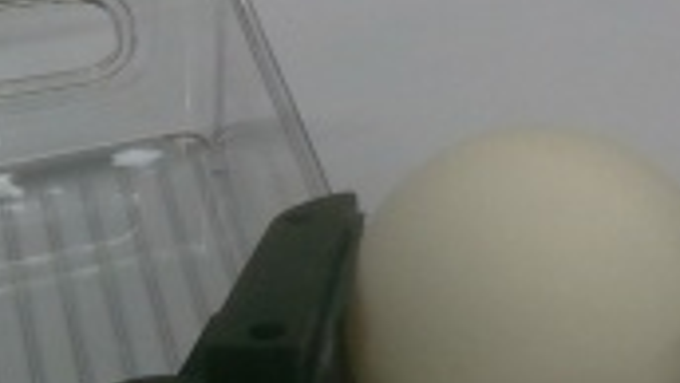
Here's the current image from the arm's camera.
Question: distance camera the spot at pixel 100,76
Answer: Roughly 9.0 in from the viewpoint.

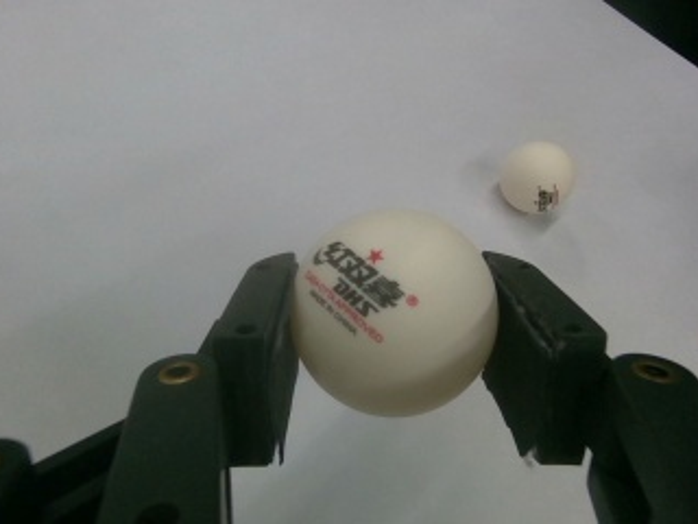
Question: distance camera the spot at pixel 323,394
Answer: Roughly 7.6 in from the viewpoint.

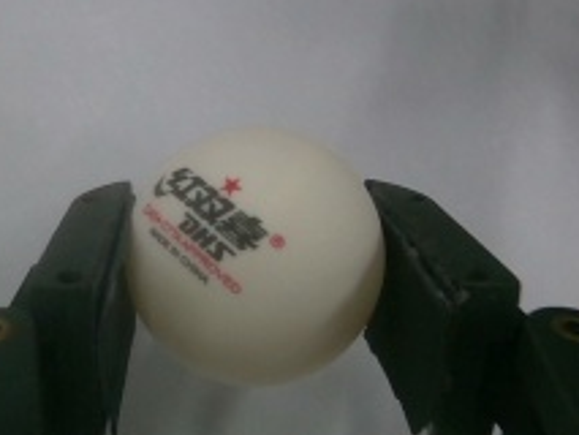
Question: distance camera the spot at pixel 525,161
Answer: Roughly 7.1 in from the viewpoint.

